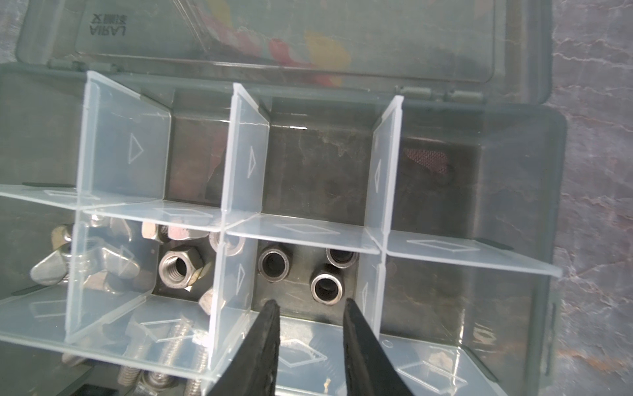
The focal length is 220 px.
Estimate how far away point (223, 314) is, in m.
0.109
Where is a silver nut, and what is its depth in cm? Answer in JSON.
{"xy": [181, 264], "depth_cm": 15.6}
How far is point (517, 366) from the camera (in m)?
0.105
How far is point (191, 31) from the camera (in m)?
0.159
